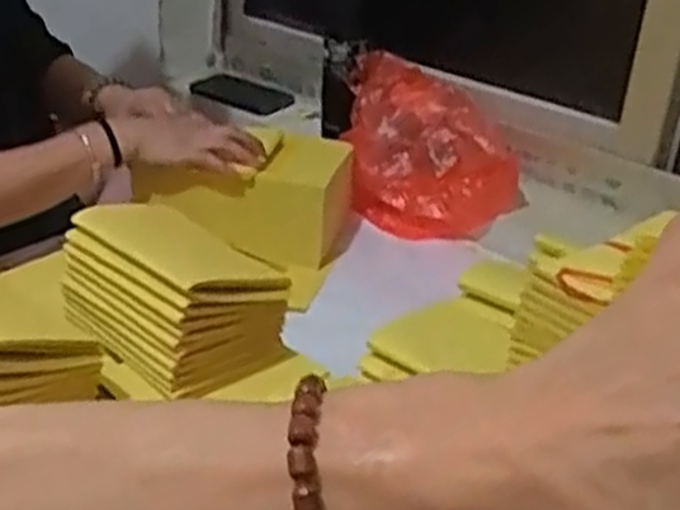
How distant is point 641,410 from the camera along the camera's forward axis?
0.257 metres

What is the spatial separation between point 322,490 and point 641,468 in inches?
3.31

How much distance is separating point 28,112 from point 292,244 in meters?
0.580

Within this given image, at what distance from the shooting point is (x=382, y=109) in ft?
4.098

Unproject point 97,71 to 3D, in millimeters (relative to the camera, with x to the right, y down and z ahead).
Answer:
(-375, -283, 1448)

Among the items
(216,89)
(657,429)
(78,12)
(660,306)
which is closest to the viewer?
(657,429)

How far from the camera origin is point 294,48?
1644 millimetres

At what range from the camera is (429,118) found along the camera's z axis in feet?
4.077

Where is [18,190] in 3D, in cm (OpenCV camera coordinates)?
(-35.3, -7.0, 102.6)

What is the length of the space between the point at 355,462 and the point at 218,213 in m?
0.886

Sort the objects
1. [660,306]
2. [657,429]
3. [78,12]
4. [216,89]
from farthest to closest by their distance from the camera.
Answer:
[216,89]
[78,12]
[660,306]
[657,429]

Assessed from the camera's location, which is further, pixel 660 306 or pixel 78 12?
pixel 78 12

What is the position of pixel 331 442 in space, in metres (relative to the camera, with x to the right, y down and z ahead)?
(-0.002, 0.053, 0.267)

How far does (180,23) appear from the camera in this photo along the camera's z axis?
1.580m

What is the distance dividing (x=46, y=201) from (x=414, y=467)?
87.3 cm

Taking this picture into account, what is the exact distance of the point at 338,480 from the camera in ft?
0.855

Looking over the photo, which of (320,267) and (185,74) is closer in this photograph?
(320,267)

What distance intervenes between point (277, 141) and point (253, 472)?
955 mm

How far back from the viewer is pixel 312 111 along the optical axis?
57.81 inches

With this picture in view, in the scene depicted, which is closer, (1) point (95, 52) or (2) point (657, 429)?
(2) point (657, 429)

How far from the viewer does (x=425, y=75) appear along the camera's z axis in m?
1.289

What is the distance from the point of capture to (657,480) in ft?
0.817

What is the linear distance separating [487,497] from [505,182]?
0.954m
